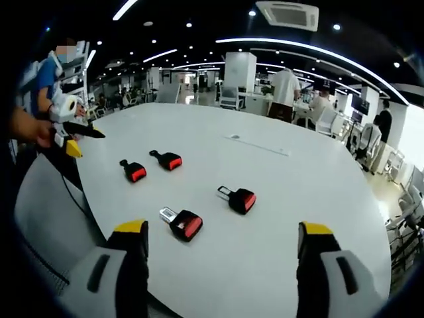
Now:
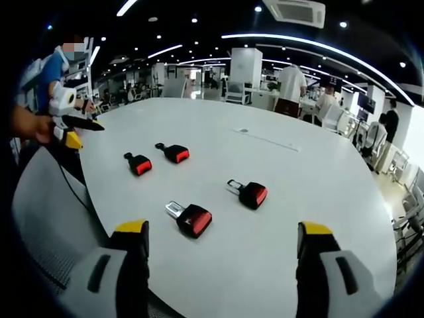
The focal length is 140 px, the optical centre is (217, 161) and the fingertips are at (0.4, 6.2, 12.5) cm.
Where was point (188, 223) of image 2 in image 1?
[180, 227]
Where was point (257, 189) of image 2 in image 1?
[245, 195]
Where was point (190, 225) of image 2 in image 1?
[182, 229]
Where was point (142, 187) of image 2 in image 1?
[137, 194]
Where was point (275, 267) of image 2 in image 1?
[265, 269]
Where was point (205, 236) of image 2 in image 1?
[197, 240]
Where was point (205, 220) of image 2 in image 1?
[196, 224]
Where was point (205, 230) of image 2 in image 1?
[196, 234]
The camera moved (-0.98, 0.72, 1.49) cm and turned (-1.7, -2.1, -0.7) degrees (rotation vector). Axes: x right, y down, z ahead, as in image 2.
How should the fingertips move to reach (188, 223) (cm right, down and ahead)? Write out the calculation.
Match in image 1: (180, 227)
Lens distortion: small
Corrected for the turn = (180, 227) rotated by (1.7, 2.1, 0.7) degrees = (185, 221)
Disparity in x = 185 - 188 = -3 px, too small to triangulate
Depth ≈ 20.3 cm
Right of the camera ≈ -4.6 cm
Down from the camera ≈ 9.7 cm
Offset = (right, down, depth) - fingertips = (-4.6, 9.7, 20.3) - (0.4, 6.2, 12.5) = (-5.0, 3.5, 7.8) cm
Between the fingers? no
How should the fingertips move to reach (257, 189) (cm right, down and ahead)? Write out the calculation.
Match in image 1: (245, 195)
Lens distortion: small
Corrected for the turn = (245, 195) rotated by (1.7, 2.1, 0.7) degrees = (250, 191)
Disparity in x = 250 - 257 = -7 px, too small to triangulate
Depth ≈ 26.9 cm
Right of the camera ≈ 8.0 cm
Down from the camera ≈ 5.6 cm
Offset = (right, down, depth) - fingertips = (8.0, 5.6, 26.9) - (0.4, 6.2, 12.5) = (7.6, -0.6, 14.4) cm
Between the fingers? no
